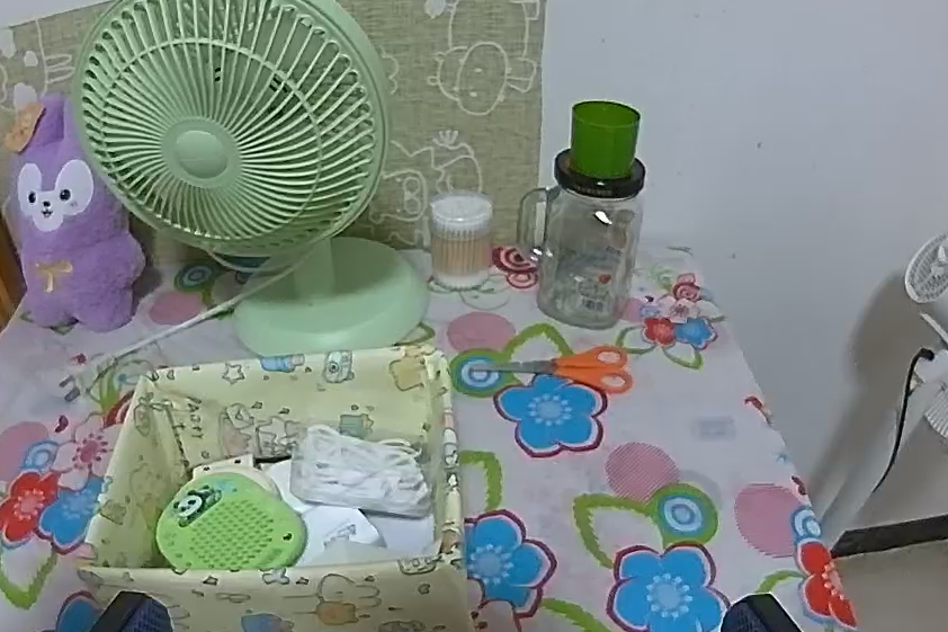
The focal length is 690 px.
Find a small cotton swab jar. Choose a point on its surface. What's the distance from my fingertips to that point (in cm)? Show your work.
Where the fingertips would meet: at (449, 596), depth ≈ 12.9 cm
Small cotton swab jar: at (462, 239), depth ≈ 59.4 cm
Ahead = object depth − fingertip depth = 59.4 − 12.9 = 46.5 cm
Right of the fingertips ≈ 1.5 cm
Down from the fingertips ≈ -18.2 cm
Total distance = √(ahead² + right² + down²) = √(46.5² + 1.5² + (-18.2)²) = 50.0 cm
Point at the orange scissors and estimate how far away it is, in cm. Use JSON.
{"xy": [569, 366], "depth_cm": 55.2}
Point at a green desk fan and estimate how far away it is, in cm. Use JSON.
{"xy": [237, 143], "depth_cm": 37.7}
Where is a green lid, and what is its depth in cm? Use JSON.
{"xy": [606, 142], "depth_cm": 47.1}
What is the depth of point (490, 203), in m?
0.600
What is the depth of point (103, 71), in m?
0.360
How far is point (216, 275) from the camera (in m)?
0.662
